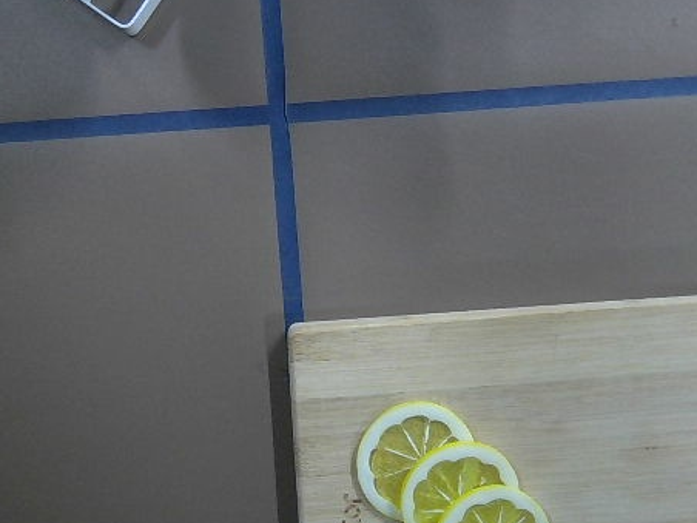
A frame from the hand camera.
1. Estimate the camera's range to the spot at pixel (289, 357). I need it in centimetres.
35.2 centimetres
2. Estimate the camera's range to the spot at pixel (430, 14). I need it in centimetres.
36.2 centimetres
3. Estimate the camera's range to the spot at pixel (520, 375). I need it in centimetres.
35.5 centimetres
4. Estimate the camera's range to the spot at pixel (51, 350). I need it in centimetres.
35.5 centimetres
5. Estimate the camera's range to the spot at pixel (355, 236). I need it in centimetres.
36.3 centimetres
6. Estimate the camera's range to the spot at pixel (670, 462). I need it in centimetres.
36.2 centimetres
